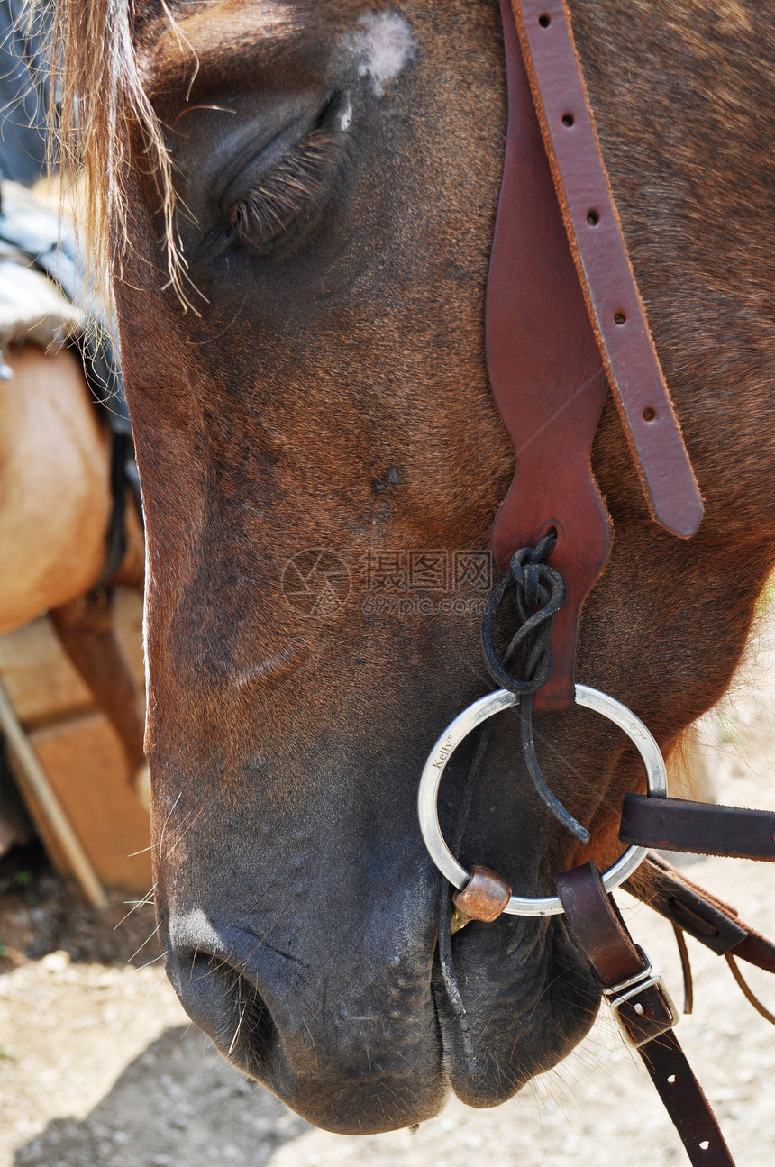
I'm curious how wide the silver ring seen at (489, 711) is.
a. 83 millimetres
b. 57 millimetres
a
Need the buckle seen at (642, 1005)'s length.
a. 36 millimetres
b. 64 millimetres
a
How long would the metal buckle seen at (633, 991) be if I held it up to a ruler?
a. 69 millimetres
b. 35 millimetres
b
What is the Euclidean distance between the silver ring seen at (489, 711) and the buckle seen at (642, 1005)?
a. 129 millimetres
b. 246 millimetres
a
